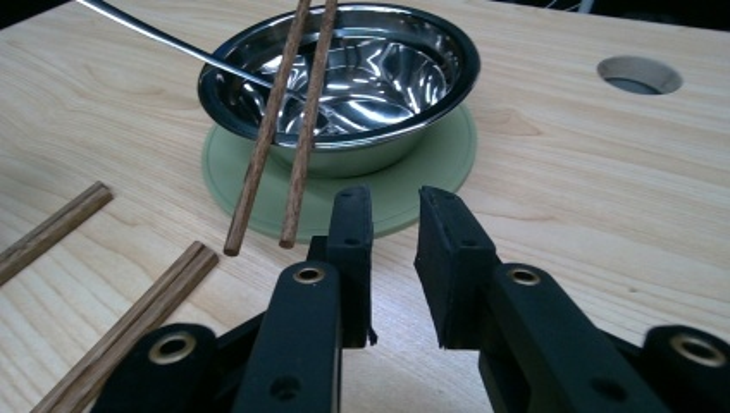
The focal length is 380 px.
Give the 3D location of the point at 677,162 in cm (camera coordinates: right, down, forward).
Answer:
(16.5, -2.3, 19.5)

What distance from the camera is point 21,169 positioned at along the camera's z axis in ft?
0.748

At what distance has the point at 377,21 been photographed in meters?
0.224

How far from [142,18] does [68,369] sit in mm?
353

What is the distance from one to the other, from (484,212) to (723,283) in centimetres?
9.6

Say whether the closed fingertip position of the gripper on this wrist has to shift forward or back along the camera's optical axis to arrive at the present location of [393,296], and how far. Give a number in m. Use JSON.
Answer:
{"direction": "forward", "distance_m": 0.044}

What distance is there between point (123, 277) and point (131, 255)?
12 mm

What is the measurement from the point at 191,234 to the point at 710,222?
9.59 inches

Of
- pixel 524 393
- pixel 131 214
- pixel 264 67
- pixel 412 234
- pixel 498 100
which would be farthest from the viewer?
pixel 498 100

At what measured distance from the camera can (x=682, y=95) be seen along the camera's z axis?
0.761 feet

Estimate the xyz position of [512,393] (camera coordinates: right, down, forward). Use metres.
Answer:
(0.025, 0.031, 0.062)

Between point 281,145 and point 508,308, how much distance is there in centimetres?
11.0

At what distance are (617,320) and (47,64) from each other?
0.441m

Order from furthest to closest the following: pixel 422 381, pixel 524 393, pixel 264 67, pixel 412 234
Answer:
pixel 264 67
pixel 412 234
pixel 422 381
pixel 524 393

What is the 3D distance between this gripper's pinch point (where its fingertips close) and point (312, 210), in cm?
8.0

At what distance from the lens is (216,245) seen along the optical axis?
7.09 inches

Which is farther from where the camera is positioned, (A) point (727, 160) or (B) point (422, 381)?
(A) point (727, 160)

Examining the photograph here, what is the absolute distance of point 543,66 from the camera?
26.4 centimetres

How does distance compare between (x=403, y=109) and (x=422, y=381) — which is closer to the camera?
(x=422, y=381)

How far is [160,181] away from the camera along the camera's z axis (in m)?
0.212

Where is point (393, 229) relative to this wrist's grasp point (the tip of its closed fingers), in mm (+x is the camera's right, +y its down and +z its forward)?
(5, 5, 64)

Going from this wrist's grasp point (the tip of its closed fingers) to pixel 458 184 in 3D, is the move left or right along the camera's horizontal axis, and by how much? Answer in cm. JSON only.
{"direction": "right", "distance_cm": 3.9}

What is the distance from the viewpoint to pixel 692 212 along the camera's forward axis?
0.174 m

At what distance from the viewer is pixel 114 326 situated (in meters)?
0.150

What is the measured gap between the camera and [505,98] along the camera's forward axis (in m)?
0.242

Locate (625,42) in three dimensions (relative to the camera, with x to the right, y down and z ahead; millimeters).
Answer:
(196, -123, 279)

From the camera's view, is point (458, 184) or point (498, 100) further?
point (498, 100)
